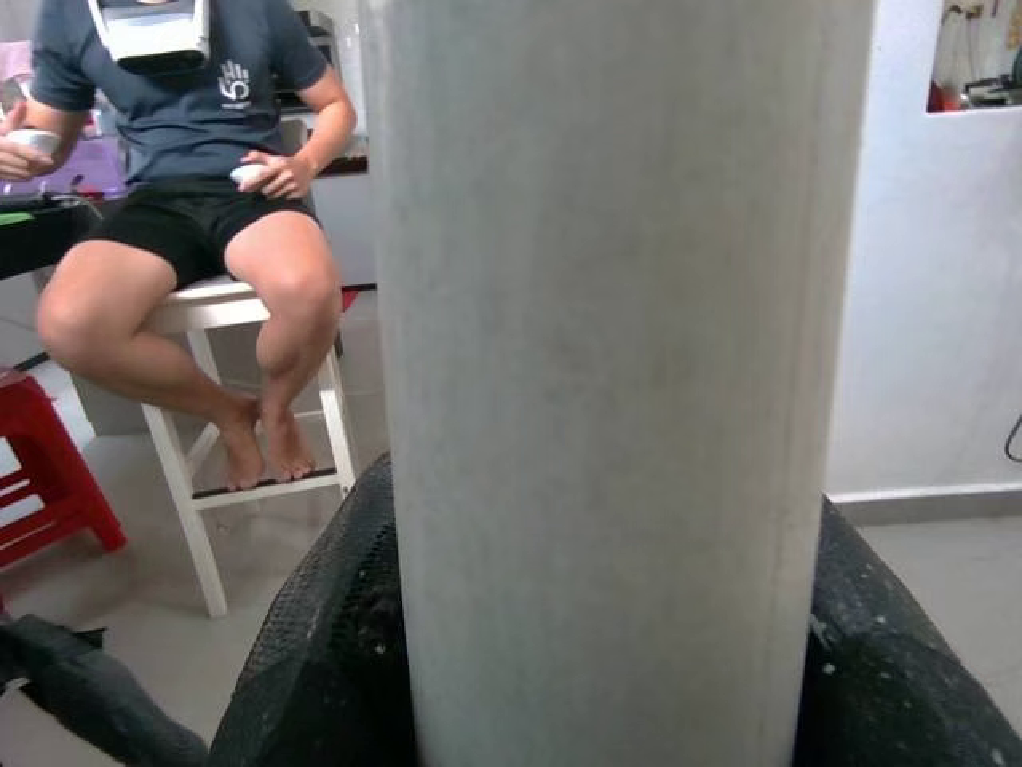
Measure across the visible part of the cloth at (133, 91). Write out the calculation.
Physical span ≈ 42.1 cm
Opposite edges: (32, 91), (273, 91)
Span in pixels = 273 − 32 = 241 px
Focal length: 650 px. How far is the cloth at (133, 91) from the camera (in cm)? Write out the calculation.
Distance from the camera = focal length × physical span / span in pixels = 650 × 42.1 / 241 = 113.5 cm
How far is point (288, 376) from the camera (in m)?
1.113
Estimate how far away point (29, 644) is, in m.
0.240
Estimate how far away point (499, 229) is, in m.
0.053
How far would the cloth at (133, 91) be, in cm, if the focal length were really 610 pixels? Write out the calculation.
Distance from the camera = focal length × physical span / span in pixels = 610 × 42.1 / 241 = 106.6 cm
